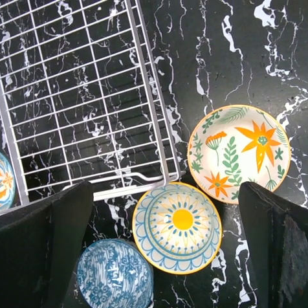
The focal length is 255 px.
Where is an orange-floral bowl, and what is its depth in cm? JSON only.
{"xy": [239, 152], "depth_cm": 35.2}
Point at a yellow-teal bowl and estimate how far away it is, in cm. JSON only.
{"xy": [177, 226], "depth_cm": 38.0}
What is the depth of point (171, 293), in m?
0.399
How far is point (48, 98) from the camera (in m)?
0.435
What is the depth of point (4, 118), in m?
0.429
